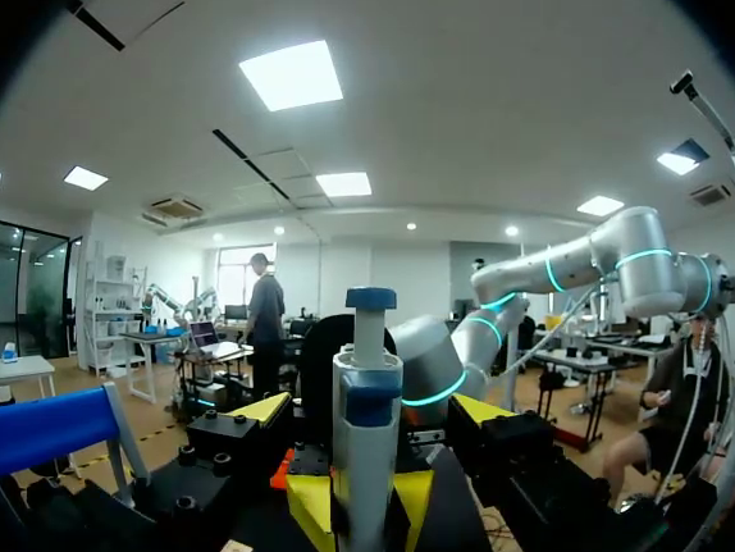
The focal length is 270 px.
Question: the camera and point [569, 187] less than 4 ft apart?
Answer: nope

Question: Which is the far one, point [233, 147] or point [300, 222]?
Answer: point [300, 222]

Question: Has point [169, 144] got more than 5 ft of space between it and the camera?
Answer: yep

